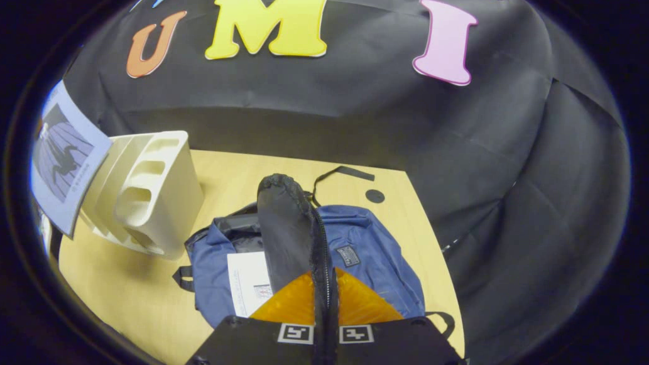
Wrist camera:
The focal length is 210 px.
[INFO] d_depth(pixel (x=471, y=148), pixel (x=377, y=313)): 45 cm
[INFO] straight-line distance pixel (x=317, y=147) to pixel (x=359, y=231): 35 cm
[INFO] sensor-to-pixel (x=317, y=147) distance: 64 cm
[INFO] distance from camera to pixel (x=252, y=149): 67 cm
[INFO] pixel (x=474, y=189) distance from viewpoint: 62 cm
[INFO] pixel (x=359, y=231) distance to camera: 41 cm
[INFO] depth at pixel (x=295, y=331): 6 cm
